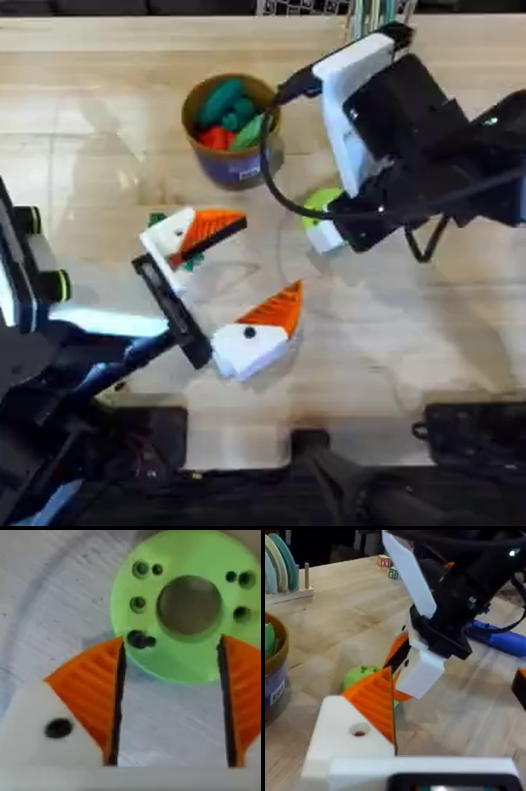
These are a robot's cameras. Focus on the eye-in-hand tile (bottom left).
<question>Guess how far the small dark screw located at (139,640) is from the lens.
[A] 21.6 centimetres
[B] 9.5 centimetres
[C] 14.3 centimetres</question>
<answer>A</answer>
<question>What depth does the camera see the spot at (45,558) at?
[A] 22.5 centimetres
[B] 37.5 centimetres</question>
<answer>A</answer>
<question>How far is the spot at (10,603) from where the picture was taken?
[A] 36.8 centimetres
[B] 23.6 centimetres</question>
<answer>B</answer>
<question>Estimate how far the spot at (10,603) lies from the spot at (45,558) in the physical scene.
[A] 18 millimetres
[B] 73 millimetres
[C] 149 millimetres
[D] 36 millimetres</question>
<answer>D</answer>
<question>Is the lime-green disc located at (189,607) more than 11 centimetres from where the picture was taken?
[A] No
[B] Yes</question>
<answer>B</answer>
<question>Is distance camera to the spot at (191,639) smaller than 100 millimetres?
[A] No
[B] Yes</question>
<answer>A</answer>
